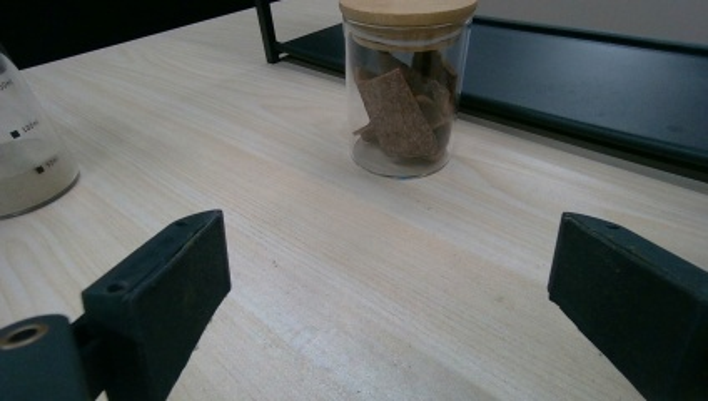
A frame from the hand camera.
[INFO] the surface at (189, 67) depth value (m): 0.367
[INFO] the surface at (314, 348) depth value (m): 0.133
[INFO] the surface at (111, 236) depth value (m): 0.182
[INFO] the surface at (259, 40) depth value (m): 0.429
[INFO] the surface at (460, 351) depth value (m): 0.130
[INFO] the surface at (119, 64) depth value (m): 0.383
